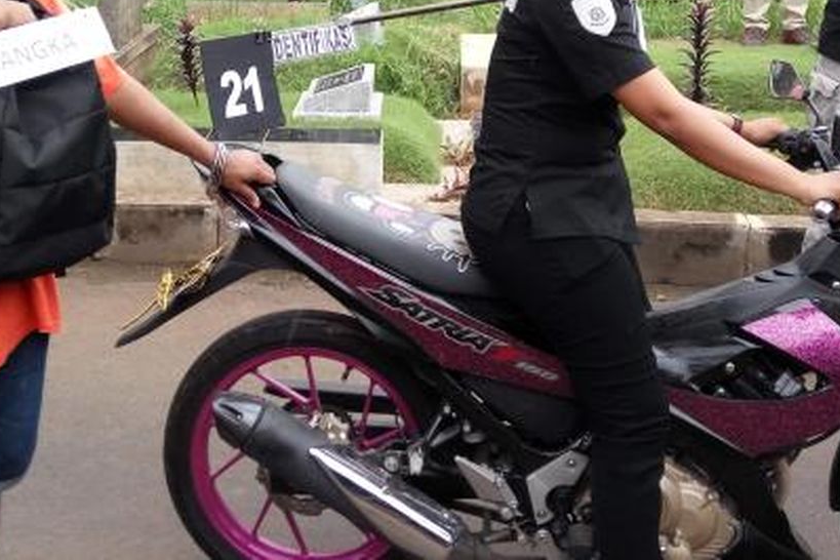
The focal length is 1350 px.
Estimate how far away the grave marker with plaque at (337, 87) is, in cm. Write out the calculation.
Endpoints: (293, 110), (382, 109)
Real size: about 38.4 cm
Size in pixels = sqrt((382 - 293)^2 + (110 - 109)^2) = 89 px
Depth = focal length * real size / size in pixels = 1350 * 38.4 / 89 = 582.5 cm
